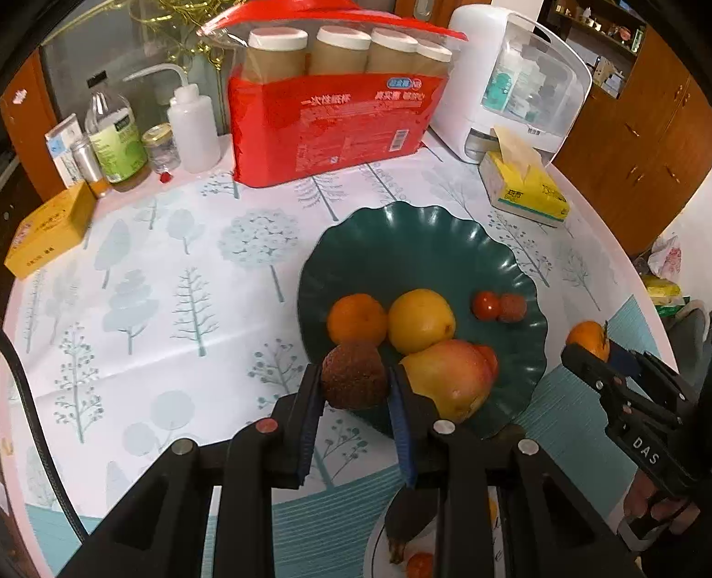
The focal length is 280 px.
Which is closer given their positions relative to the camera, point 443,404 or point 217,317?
point 443,404

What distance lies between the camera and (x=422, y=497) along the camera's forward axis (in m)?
0.149

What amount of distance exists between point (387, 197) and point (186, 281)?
249 mm

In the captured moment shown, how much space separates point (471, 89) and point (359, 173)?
215mm

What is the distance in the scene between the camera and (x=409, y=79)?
0.844 feet

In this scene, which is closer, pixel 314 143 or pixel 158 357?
pixel 158 357

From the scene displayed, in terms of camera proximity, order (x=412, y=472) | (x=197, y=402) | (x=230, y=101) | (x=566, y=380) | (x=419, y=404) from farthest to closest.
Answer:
(x=566, y=380) → (x=230, y=101) → (x=197, y=402) → (x=419, y=404) → (x=412, y=472)

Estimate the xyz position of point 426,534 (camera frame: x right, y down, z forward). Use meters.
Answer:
(0.057, 0.189, 0.152)

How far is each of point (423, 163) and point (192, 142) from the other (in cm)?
33.2

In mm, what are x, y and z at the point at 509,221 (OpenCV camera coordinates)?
(220, -99, 354)

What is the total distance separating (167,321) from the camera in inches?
8.48

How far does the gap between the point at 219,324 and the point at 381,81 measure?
0.296 m

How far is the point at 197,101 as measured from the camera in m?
0.254

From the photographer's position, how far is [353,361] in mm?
109

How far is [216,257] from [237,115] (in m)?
0.147

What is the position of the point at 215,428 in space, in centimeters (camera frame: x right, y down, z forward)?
(-10.8, 10.6, 17.7)

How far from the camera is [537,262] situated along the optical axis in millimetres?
317

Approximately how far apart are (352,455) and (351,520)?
5.3 centimetres

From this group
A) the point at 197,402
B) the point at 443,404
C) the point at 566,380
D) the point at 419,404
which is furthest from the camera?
the point at 566,380

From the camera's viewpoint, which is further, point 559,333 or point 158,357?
point 559,333

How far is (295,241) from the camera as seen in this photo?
0.280 m

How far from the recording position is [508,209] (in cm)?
35.7

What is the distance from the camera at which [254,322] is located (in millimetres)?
229
